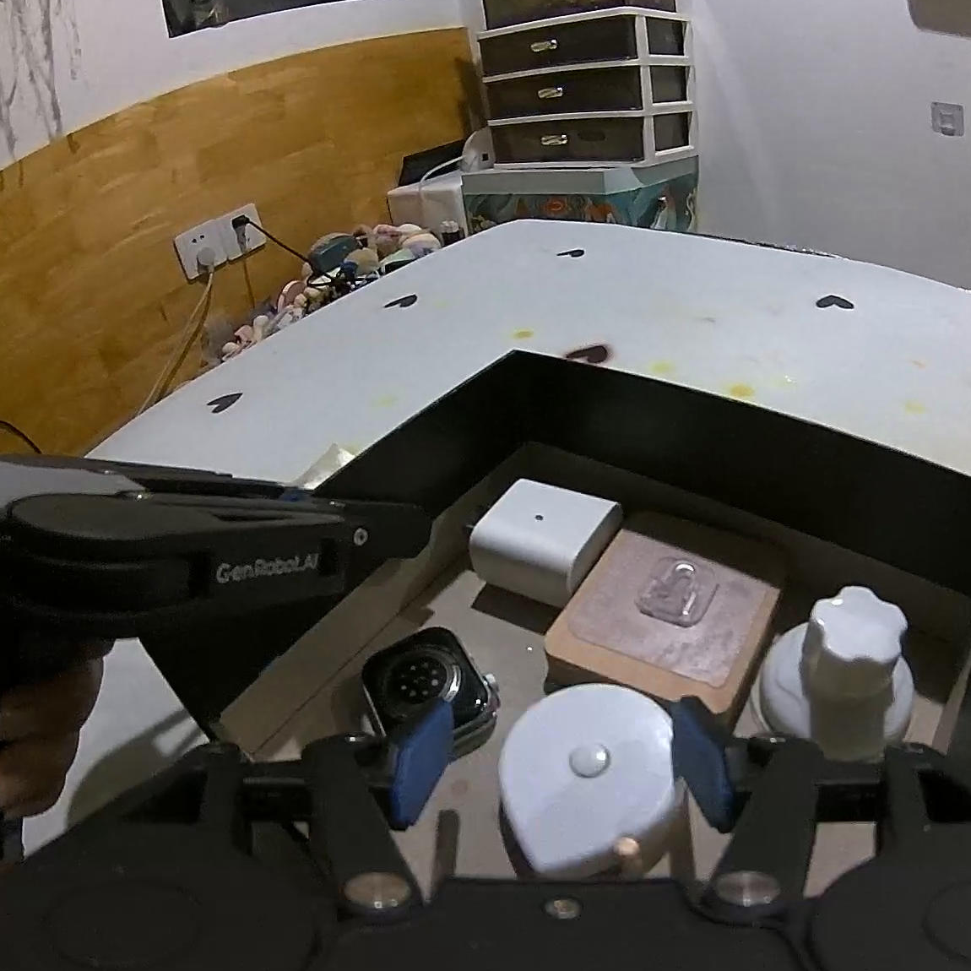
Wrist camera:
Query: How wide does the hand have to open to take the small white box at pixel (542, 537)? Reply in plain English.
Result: For the small white box at pixel (542, 537), the width is 1.7 in.
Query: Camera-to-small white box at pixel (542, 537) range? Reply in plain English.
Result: The estimated depth of the small white box at pixel (542, 537) from the camera is 8.6 in.
